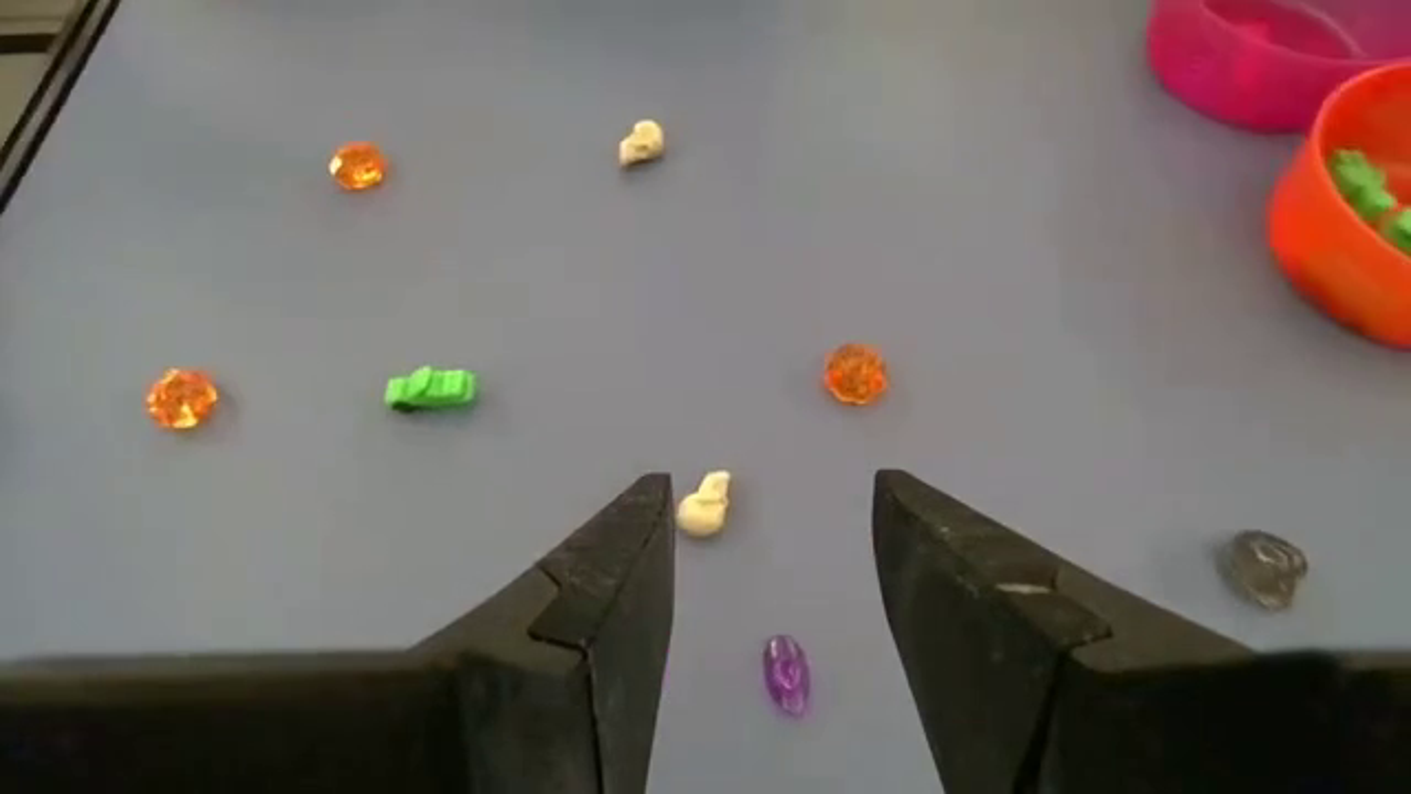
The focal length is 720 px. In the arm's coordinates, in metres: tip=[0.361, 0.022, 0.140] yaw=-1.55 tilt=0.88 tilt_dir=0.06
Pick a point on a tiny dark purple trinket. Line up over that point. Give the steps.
Tiny dark purple trinket: at (785, 662)
Spot straight below the gripper: (757, 667)
Gap right in the picture ≈ 0.010 m
Gap up in the picture ≈ 0.001 m
Picture right, in the arm's axes = (cos(yaw), sin(yaw)) = (cos(-1.55), sin(-1.55)) = (0.021, -1.000)
Picture up, in the arm's axes = (-sin(yaw), cos(yaw)) = (1.000, 0.021)
Move = gap right * picture right + gap up * picture up = 0.010 * (0.021, -1.000) + 0.001 * (1.000, 0.021) = (0.001, -0.010) m
Target = tip + move = (0.361, 0.022) + (0.001, -0.010) = (0.362, 0.012) m
Length of the move = sqrt(0.001^2 + (-0.010)^2) = 0.010 m
Lined up to begin with (within 0.02 m)? 0.010 < 0.02, so yes
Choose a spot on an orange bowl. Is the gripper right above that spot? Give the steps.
Orange bowl: at (1350, 272)
Spot straight below the gripper: (757, 667)
Gap right in the picture ≈ 0.221 m
Gap up in the picture ≈ 0.129 m
Picture right, in the arm's axes = (cos(yaw), sin(yaw)) = (cos(-1.55), sin(-1.55)) = (0.021, -1.000)
Picture up, in the arm's axes = (-sin(yaw), cos(yaw)) = (1.000, 0.021)
Move = gap right * picture right + gap up * picture up = 0.221 * (0.021, -1.000) + 0.129 * (1.000, 0.021) = (0.134, -0.218) m
Target = tip + move = (0.361, 0.022) + (0.134, -0.218) = (0.495, -0.196) m
Length of the move = sqrt(0.134^2 + (-0.218)^2) = 0.256 m
Lined up (within 0.02 m)? 0.256 >= 0.02, so no
